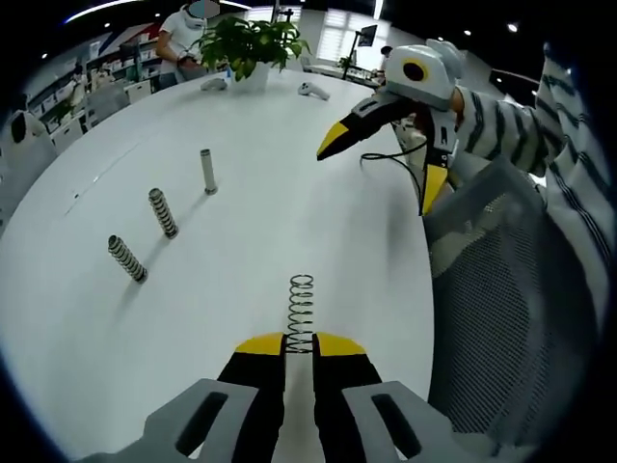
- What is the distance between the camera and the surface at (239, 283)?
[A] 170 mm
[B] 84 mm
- A
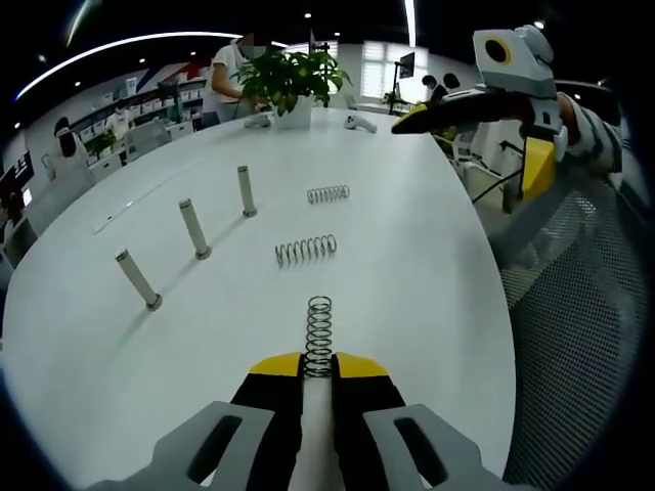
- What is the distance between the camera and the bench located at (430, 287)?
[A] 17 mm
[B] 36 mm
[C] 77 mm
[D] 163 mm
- D
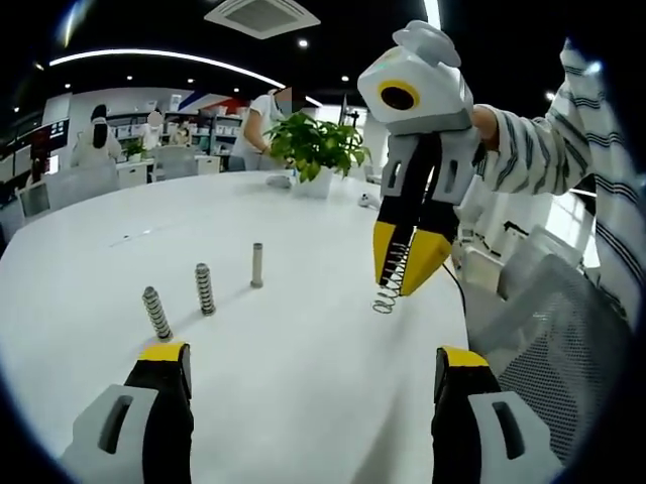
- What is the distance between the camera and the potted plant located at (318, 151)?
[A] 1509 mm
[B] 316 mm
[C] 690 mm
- C
